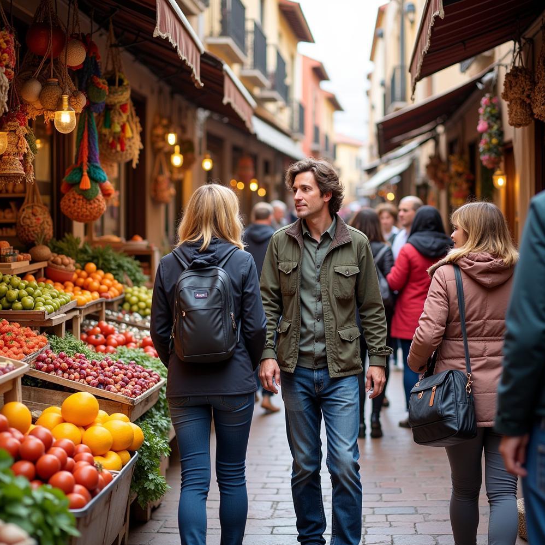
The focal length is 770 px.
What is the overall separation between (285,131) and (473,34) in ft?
60.3

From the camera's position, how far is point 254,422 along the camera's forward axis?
7661mm

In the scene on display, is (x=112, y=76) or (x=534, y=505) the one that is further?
(x=112, y=76)

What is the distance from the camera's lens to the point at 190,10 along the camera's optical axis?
11587 mm

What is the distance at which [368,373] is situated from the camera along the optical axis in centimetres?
407

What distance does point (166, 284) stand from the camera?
12.5ft

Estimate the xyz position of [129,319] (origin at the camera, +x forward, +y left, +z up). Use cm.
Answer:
(721, 135, -45)

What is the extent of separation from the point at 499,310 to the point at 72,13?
16.9 feet

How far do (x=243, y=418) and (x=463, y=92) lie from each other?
837 cm

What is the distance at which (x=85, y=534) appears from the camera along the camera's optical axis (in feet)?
10.5

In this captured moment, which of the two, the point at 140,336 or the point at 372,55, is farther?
the point at 372,55

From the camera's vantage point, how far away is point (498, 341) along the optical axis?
374 centimetres

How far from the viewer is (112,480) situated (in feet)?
11.8

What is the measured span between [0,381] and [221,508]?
1.24m

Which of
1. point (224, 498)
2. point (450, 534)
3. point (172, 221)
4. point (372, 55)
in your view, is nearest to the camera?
point (224, 498)

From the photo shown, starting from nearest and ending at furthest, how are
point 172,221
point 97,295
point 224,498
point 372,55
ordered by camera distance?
point 224,498
point 97,295
point 172,221
point 372,55

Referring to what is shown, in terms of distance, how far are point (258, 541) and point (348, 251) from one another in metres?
1.85

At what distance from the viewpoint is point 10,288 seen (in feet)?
17.4

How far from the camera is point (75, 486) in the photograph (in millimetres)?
3195

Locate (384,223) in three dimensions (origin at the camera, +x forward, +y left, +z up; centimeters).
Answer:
(952, -139, 61)

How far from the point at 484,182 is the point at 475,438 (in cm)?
737

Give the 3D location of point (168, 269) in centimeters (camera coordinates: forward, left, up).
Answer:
(382, 52, 2)

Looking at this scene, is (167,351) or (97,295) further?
(97,295)
